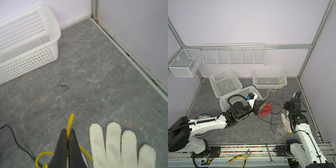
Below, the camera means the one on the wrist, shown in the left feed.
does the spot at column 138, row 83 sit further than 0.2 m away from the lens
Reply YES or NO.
YES

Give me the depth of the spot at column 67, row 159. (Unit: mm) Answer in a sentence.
The spot at column 67, row 159 sits 69 mm from the camera.

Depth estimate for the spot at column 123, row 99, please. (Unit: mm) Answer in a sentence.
The spot at column 123, row 99 is at a depth of 283 mm.

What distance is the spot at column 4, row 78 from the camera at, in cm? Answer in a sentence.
The spot at column 4, row 78 sits 30.6 cm from the camera.

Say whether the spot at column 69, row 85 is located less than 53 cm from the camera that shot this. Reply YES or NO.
YES

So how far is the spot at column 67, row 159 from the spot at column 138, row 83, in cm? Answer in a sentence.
Measured in 3D, the distance from the spot at column 67, row 159 to the spot at column 138, row 83 is 28.8 cm.

